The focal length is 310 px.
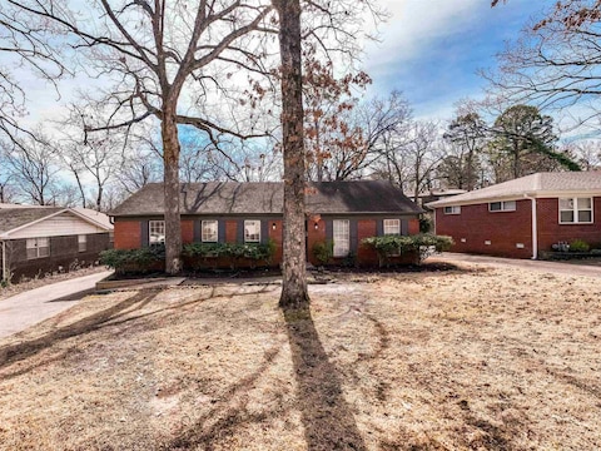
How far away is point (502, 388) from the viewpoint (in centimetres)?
341

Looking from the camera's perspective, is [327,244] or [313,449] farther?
[327,244]

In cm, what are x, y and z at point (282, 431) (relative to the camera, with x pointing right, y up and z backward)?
(-17, -175, -261)

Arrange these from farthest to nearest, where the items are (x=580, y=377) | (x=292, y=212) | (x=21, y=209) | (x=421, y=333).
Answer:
(x=21, y=209)
(x=292, y=212)
(x=421, y=333)
(x=580, y=377)

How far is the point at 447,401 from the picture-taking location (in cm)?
316

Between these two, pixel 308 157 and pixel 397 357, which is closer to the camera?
pixel 397 357

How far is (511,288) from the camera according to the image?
8.57 meters

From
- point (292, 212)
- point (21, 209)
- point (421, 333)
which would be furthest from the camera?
point (21, 209)

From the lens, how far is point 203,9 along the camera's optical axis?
1082 cm

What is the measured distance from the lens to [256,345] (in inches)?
181

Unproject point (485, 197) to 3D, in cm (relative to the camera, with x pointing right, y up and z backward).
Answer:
(922, 144, -1658)

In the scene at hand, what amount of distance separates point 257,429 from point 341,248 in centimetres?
1135

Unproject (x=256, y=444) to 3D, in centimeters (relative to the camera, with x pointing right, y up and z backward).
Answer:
(-37, -176, -244)

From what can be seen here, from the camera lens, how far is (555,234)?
14.8 meters

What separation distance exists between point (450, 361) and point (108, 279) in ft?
37.2

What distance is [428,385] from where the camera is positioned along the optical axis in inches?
137

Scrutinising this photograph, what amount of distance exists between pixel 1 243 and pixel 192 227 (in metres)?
9.89

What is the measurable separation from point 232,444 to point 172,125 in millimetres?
11003

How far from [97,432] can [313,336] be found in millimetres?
3159

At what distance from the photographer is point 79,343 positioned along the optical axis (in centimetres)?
473

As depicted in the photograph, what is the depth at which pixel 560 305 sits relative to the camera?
6.85 metres

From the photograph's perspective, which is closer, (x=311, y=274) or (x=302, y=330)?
(x=302, y=330)

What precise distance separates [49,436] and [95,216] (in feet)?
78.5
